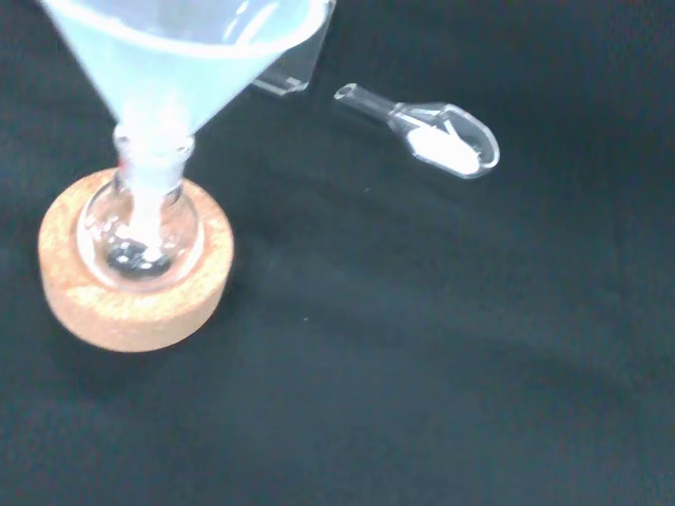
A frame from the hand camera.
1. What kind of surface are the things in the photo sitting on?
They are on a dark, black cloth-like surface.
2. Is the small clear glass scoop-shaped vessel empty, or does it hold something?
It holds some white material.
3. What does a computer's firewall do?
It monitors network traffic and blocks connections that its rules don't allow.
4. Is the surface at [122, 471] or the surface at [340, 307] the nearer one?
That's the surface at [122, 471].
5. Would you say the surface at [22, 249] is behind the surface at [586, 433], depth-wise, from the camera's view? Answer yes or no.
no
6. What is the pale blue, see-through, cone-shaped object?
A funnel
7. the depth at the weighing funnel near [438, 134]? Use cm.
40.2 centimetres.
8. Estimate the camera's range to the surface at [1, 170]. Use cm.
Around 30.7 centimetres.
